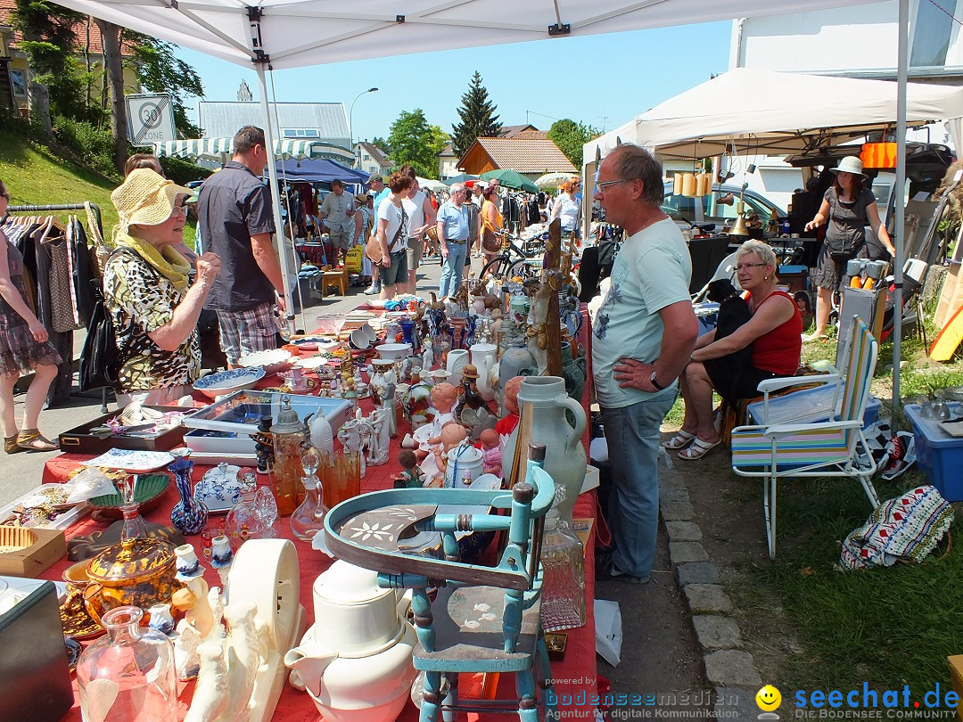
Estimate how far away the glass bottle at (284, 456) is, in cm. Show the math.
Opposite edges: (283, 395), (283, 516)
Physical size ≈ 36.2 cm
Size in the image = 516 − 395 = 121 px
Focal length ≈ 630 px
Depth = focal length × physical size / size in the image = 630 × 36.2 / 121 = 188.5 cm
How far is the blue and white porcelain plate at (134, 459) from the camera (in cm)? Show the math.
Opposite edges: (89, 460), (167, 464)
Physical size ≈ 24.4 cm
Size in the image = √((167 − 89)² + (464 − 460)²) = 78 px
Depth = focal length × physical size / size in the image = 630 × 24.4 / 78 = 197.1 cm
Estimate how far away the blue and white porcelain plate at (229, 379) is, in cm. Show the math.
Opposite edges: (193, 385), (265, 373)
Physical size ≈ 33.8 cm
Size in the image = √((265 − 193)² + (385 − 373)²) = 73 px
Depth = focal length × physical size / size in the image = 630 × 33.8 / 73 = 291.7 cm
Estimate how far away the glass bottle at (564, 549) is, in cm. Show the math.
Opposite edges: (564, 485), (563, 630)
Physical size ≈ 34.1 cm
Size in the image = √((564 − 563)² + (630 − 485)²) = 145 px
Depth = focal length × physical size / size in the image = 630 × 34.1 / 145 = 148.2 cm
